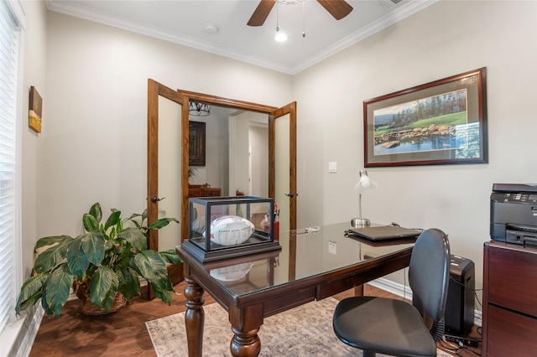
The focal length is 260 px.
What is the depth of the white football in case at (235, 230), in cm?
118.9
